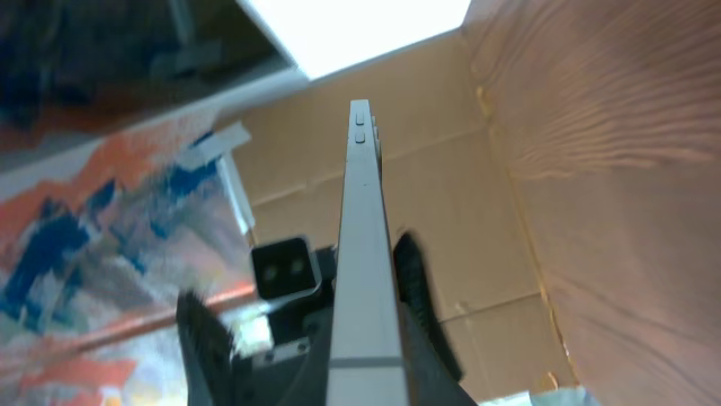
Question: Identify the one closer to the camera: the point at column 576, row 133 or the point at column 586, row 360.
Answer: The point at column 576, row 133

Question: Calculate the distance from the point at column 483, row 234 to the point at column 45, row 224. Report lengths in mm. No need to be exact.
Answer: 1056 mm

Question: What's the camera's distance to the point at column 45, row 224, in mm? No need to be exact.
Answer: 901 mm

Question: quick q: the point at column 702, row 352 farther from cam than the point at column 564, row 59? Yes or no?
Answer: No

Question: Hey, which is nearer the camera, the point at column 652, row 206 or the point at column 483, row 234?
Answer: The point at column 652, row 206

